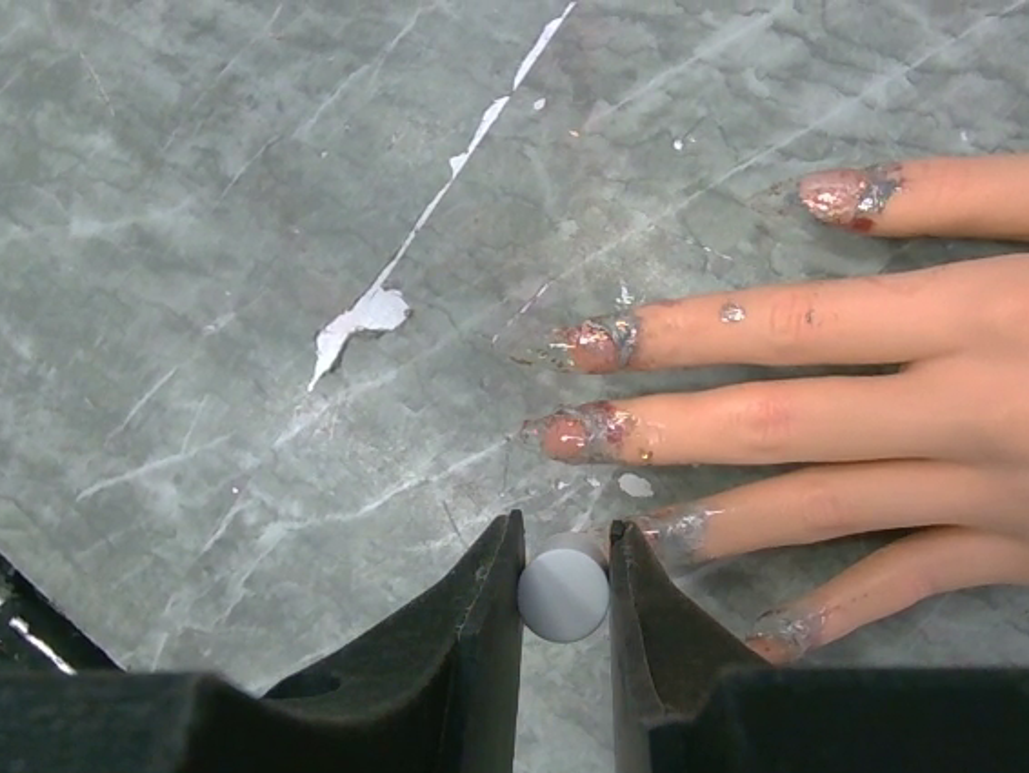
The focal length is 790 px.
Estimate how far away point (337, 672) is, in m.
0.078
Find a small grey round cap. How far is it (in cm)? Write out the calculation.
Pixel: (562, 582)
Opposite edges: (562, 544), (562, 641)
Size in the image = 641 - 544 = 97 px
Real size ~ 1.7 cm
Distance = focal length * real size / size in the image = 790 * 1.7 / 97 = 13.8 cm
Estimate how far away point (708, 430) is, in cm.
16.8
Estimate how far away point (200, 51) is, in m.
0.213
